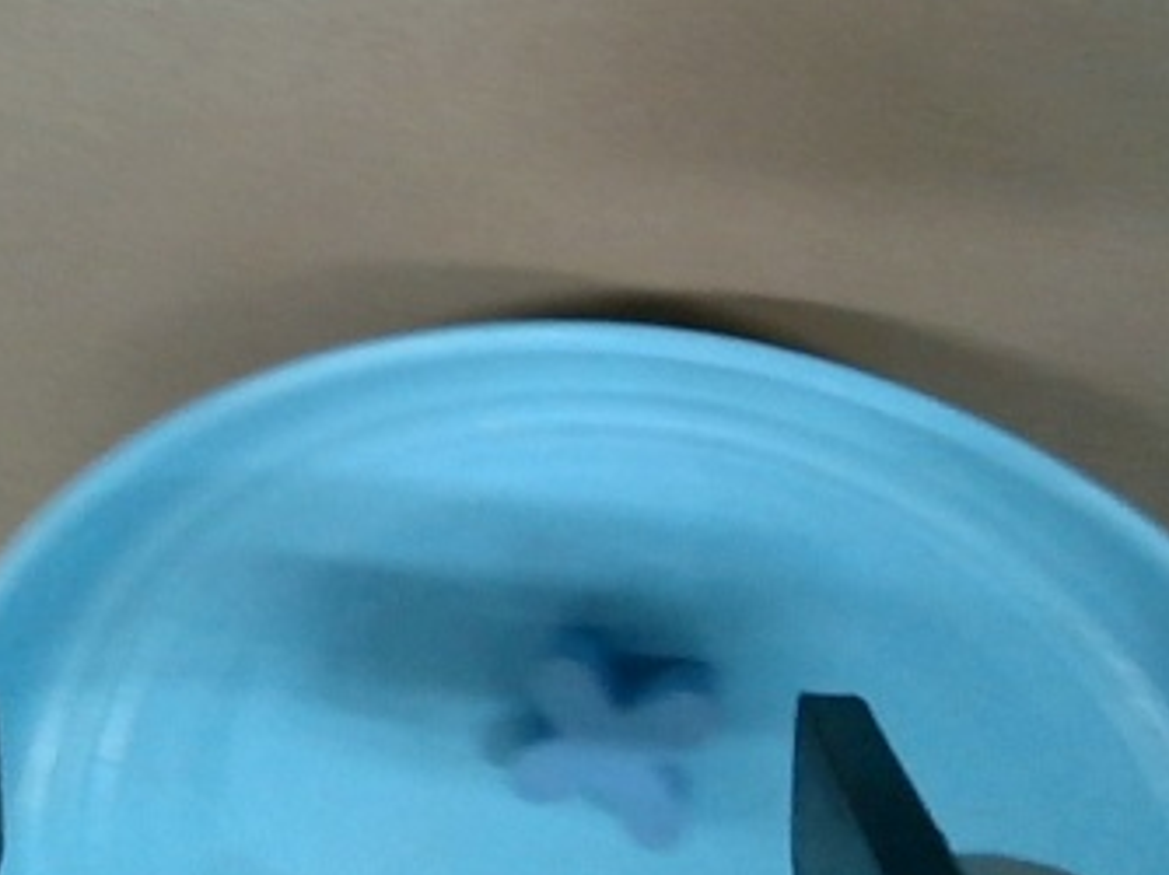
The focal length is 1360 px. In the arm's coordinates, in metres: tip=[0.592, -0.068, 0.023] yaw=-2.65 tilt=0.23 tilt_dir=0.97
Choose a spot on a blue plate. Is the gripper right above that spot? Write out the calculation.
Blue plate: at (253, 645)
Going straight down, the gripper lands at: (443, 667)
Offset right in the picture ≈ -0.027 m
Offset up in the picture ≈ 0.002 m
Picture right, in the arm's axes = (cos(yaw), sin(yaw)) = (cos(-2.65), sin(-2.65)) = (-0.882, -0.472)
Picture up, in the arm's axes = (-sin(yaw), cos(yaw)) = (0.472, -0.882)
Move = offset right × picture right + offset up × picture up = -0.027 × (-0.882, -0.472) + 0.002 × (0.472, -0.882) = (0.025, 0.011) m
Target = tip + move = (0.592, -0.068) + (0.025, 0.011) = (0.617, -0.057) m
Distance to move = √(0.025² + 0.011²) = 0.027 m
Lined up (within 0.02 m)? 0.027 ≥ 0.02, so no
